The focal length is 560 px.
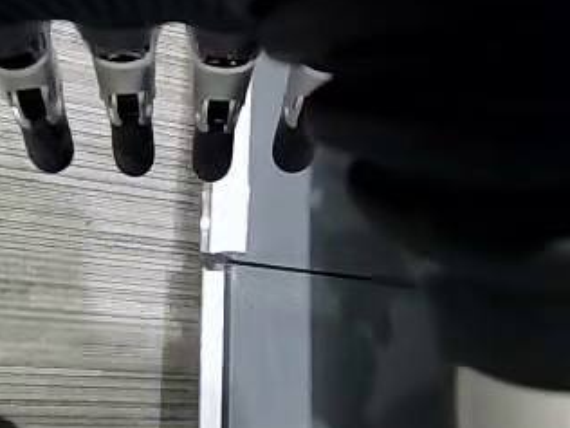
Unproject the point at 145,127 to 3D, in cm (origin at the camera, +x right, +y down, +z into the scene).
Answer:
(-4.5, -2.8, 18.0)

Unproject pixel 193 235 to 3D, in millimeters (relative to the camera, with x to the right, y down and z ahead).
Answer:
(-115, 27, 701)

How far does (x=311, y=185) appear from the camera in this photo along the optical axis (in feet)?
1.98

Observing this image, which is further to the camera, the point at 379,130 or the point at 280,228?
the point at 280,228

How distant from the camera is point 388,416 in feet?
1.92

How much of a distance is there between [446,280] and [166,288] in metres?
0.63

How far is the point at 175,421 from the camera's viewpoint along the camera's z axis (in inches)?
25.21

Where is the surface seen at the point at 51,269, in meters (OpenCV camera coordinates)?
(-0.267, 0.063, 0.614)

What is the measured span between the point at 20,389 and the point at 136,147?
498 mm

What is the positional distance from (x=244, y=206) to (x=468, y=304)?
0.51 metres

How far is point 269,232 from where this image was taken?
569mm

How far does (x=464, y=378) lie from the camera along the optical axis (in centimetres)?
7.0

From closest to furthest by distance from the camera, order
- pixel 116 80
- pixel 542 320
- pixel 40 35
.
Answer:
pixel 542 320, pixel 40 35, pixel 116 80

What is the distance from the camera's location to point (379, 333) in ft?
1.97

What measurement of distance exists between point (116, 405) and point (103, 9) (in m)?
0.61

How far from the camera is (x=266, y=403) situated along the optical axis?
52.7 centimetres

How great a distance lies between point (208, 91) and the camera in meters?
0.16

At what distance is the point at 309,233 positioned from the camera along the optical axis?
588 millimetres

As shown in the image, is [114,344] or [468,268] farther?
[114,344]

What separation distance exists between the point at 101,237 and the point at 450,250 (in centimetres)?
63.3

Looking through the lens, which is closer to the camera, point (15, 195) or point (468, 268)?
point (468, 268)

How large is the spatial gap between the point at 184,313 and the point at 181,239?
93mm

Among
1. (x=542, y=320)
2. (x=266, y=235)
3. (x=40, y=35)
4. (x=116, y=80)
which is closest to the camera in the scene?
(x=542, y=320)
